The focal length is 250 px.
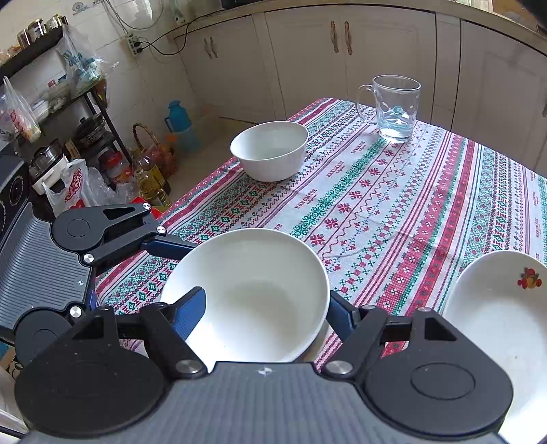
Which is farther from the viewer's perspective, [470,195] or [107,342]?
[470,195]

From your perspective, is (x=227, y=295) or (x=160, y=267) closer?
(x=227, y=295)

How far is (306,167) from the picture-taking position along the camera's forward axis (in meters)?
0.36

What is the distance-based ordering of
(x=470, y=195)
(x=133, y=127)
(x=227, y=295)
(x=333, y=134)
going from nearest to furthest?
(x=227, y=295) → (x=470, y=195) → (x=333, y=134) → (x=133, y=127)

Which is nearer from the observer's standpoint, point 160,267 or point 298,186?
point 160,267

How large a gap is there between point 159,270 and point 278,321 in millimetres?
195

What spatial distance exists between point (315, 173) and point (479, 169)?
27.0 cm

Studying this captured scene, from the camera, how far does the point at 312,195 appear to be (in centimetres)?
31.5

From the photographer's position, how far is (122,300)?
0.27m

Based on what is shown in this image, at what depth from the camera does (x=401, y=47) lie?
23.83 inches

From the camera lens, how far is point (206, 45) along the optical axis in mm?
1180

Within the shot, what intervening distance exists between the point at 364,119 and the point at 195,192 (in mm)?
333

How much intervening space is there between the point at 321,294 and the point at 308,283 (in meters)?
0.01

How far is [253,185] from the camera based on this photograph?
35.2 centimetres

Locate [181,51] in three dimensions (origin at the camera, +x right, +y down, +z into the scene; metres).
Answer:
(-0.562, -1.249, 1.333)

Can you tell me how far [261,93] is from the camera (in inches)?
48.94

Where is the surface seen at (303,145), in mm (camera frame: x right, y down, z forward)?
(49, -112, 302)

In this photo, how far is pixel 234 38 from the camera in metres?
1.04

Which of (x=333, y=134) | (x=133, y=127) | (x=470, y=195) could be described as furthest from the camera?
(x=133, y=127)

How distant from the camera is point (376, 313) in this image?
0.294 ft

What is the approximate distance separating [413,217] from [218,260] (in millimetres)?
224

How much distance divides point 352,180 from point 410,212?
0.09 meters

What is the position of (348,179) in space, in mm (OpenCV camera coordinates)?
(113, -75, 324)
